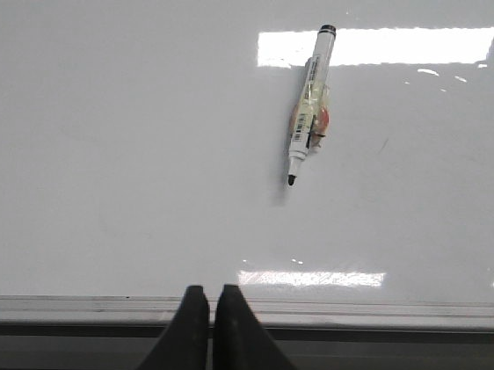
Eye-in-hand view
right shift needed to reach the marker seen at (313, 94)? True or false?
true
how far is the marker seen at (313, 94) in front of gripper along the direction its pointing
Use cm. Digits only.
25.3
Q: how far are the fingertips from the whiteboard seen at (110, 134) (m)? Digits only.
0.268
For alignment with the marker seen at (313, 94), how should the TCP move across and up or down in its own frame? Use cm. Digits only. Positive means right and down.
[8.4, -2.4]
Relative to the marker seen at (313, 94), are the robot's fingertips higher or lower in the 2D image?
lower
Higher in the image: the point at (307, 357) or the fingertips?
the fingertips
